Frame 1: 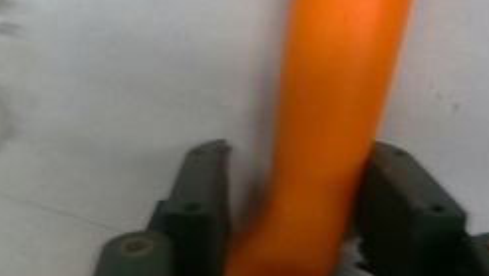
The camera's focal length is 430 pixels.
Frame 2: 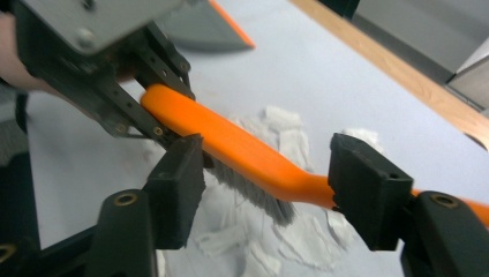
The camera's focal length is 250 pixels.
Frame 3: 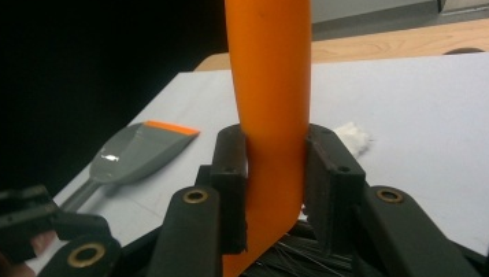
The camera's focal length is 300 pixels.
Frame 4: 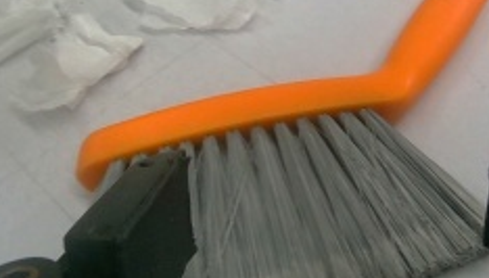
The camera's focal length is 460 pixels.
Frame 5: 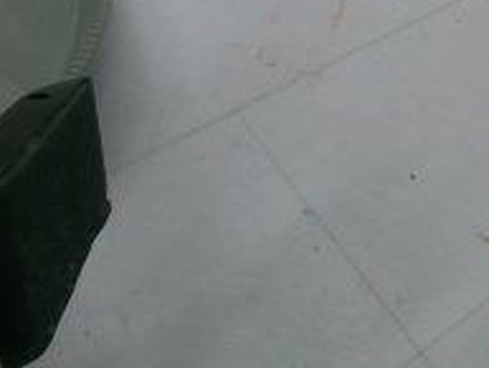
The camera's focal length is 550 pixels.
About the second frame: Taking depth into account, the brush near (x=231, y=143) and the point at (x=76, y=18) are 0.085 m apart.
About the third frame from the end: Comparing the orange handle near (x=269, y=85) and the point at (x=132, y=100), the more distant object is the point at (x=132, y=100).
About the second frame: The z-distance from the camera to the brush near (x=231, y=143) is 0.135 m.
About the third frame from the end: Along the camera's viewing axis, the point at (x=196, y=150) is 0.442 m out.
